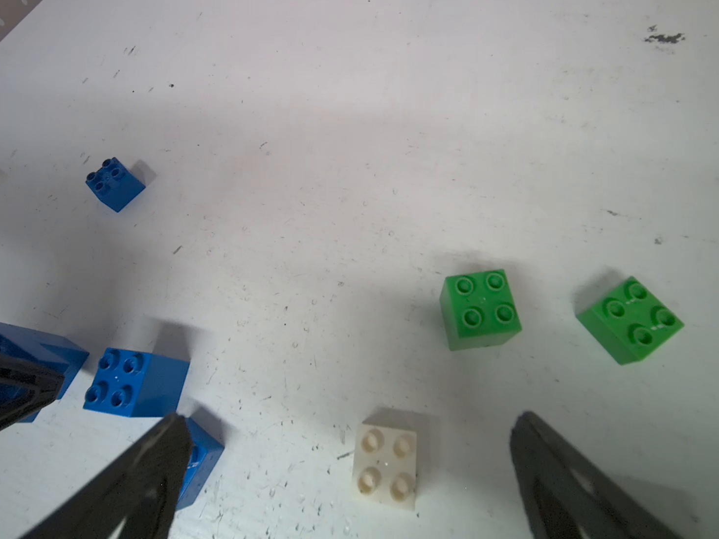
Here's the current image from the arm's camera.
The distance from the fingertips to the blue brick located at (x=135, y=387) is fifteen centimetres.
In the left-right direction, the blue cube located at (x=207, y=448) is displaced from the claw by eight centimetres left.
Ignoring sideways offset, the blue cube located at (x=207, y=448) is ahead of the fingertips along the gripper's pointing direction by five centimetres.
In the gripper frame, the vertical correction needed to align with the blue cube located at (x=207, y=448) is nine centimetres down.
